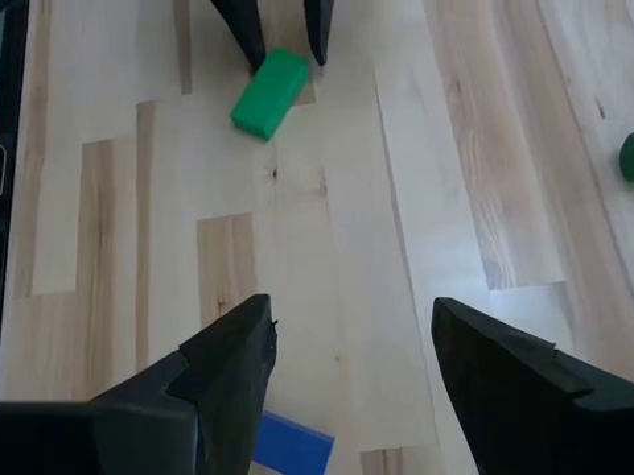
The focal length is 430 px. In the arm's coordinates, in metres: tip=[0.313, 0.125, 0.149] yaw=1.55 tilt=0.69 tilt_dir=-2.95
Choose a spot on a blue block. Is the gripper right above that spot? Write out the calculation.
Blue block: pixel (288, 442)
Where the gripper would land: (376, 350)
Error right in the picture ≈ -0.048 m
Error up in the picture ≈ -0.049 m
Picture right, in the arm's axes = (cos(yaw), sin(yaw)) = (cos(1.55), sin(1.55)) = (0.021, 1.000)
Picture up, in the arm's axes = (-sin(yaw), cos(yaw)) = (-1.000, 0.021)
Move = error right × picture right + error up × picture up = -0.048 × (0.021, 1.000) + (-0.049) × (-1.000, 0.021) = (0.048, -0.049) m
New position = tip + move = (0.313, 0.125) + (0.048, -0.049) = (0.361, 0.076) m
Distance to move = √(0.048² + (-0.049)²) = 0.069 m
Lined up (within 0.02 m)? 0.069 ≥ 0.02, so no
